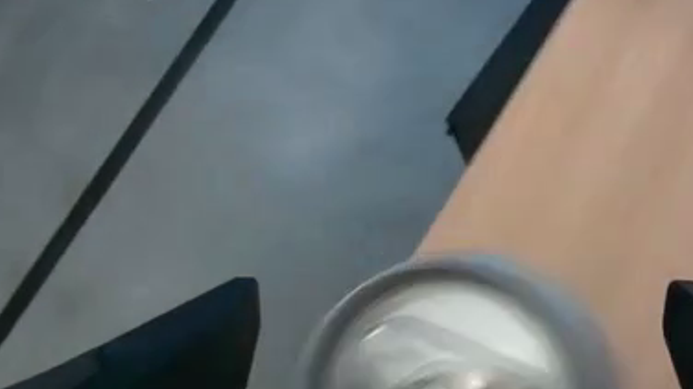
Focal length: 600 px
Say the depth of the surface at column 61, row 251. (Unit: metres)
~1.471 m.
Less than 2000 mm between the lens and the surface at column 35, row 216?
Yep.
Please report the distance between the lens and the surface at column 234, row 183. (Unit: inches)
~53.2 in.
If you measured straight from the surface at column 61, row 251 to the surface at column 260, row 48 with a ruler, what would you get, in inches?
~26.9 in.
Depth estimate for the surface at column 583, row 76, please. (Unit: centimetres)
~25.3 cm.
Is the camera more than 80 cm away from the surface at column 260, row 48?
Yep.
